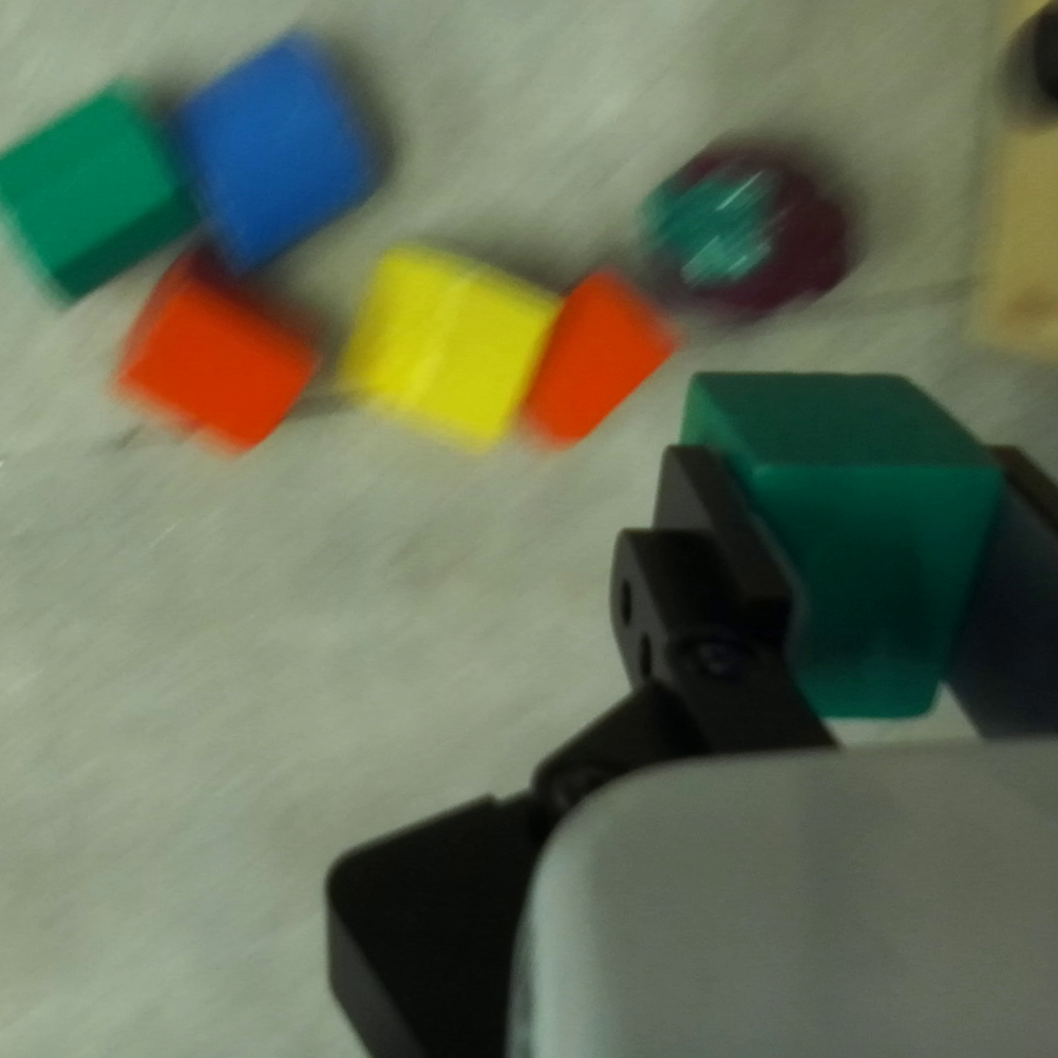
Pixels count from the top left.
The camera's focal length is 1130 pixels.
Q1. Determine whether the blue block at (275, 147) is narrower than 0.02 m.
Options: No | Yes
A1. No

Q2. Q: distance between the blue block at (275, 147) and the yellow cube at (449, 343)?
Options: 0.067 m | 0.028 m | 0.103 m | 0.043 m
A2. 0.067 m

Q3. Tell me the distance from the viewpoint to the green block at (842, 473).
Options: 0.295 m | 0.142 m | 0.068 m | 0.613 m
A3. 0.142 m

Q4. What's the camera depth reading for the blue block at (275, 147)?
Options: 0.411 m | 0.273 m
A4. 0.273 m

